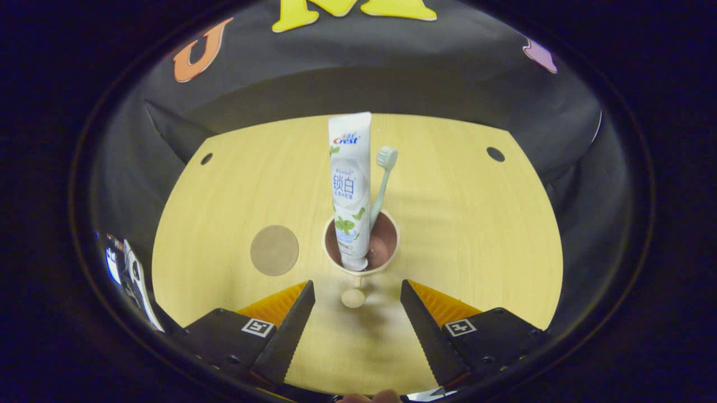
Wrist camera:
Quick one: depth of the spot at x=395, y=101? 14.9 in
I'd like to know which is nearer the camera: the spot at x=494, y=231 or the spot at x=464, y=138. the spot at x=494, y=231
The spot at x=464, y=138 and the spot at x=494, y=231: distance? 10.5 in
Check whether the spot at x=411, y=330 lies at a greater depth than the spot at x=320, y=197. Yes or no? no
